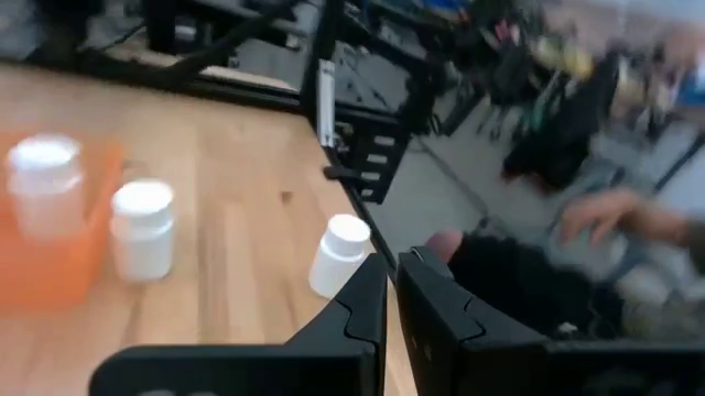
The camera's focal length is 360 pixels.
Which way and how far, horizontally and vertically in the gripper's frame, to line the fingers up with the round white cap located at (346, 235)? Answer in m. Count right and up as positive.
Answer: (-0.018, -0.072)
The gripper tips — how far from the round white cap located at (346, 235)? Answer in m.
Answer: 0.187
